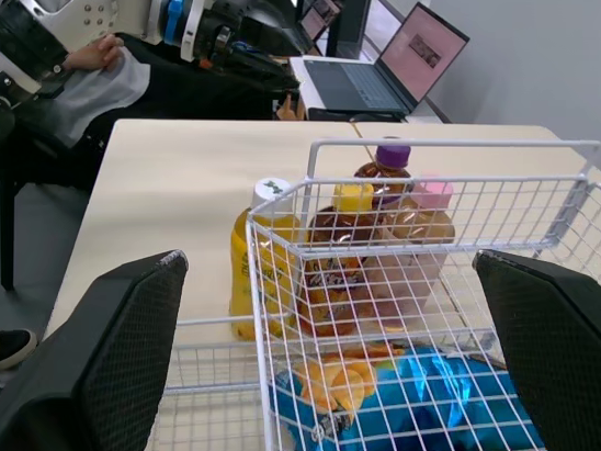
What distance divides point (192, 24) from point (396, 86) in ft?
2.785

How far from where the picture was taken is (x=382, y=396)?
246 millimetres

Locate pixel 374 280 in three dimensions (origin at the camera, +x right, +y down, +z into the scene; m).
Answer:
(0.060, 0.044, 0.346)

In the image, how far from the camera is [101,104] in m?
1.037

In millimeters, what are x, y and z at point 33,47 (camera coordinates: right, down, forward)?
(-217, -145, 346)

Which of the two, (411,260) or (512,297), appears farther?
(411,260)

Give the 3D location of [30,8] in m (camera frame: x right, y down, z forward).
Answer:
(-0.214, -0.172, 0.337)

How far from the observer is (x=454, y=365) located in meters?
0.263

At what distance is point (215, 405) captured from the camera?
0.336 meters

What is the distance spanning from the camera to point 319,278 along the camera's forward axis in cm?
33.2

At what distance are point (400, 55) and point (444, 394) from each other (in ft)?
3.549

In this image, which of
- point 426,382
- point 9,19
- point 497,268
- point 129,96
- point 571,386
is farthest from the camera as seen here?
point 129,96

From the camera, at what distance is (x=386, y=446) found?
23.4 cm

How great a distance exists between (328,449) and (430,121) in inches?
36.60

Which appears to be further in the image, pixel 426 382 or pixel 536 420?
pixel 426 382

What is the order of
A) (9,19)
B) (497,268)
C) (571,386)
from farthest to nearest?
(9,19)
(497,268)
(571,386)

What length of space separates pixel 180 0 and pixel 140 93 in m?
0.761

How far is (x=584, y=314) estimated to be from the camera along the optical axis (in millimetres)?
66

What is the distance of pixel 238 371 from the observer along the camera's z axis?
35.6 cm

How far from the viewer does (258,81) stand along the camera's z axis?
420 mm

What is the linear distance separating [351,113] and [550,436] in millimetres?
1024

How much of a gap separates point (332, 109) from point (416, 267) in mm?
757
